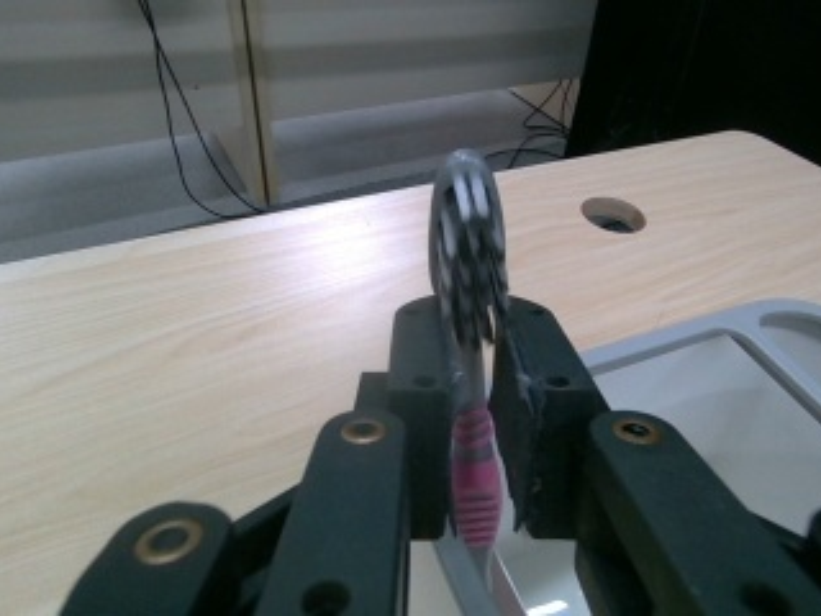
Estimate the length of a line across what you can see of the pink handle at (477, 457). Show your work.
True size ≈ 2.5 cm
Edges: (477, 409), (477, 545)
Size in the image = 545 - 409 = 136 px
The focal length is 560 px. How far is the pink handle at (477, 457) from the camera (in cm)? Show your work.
Distance = focal length * true size / size in the image = 560 * 2.5 / 136 = 10.3 cm
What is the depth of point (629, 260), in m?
0.384
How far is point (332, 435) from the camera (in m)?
0.071
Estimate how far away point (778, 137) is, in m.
1.170
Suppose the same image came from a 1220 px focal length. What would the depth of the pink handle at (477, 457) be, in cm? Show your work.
Distance = focal length * true size / size in the image = 1220 * 2.5 / 136 = 22.4 cm
